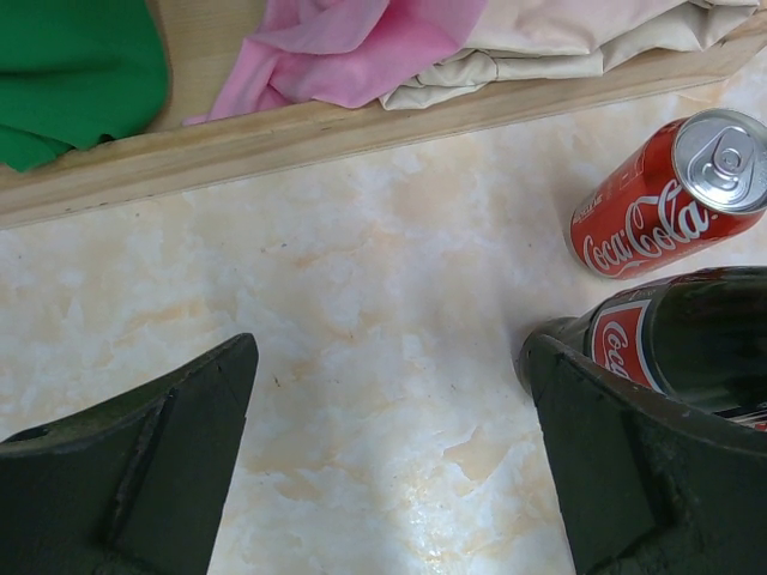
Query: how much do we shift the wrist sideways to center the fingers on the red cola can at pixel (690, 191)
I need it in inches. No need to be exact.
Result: 5 inches right
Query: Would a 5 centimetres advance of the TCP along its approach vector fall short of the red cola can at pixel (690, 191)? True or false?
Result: True
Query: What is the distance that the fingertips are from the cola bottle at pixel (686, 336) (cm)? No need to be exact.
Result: Approx. 10 centimetres
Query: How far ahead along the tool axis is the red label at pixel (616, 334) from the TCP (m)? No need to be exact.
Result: Approx. 0.02 metres
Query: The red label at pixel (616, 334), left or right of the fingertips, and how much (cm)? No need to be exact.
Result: 9 centimetres right
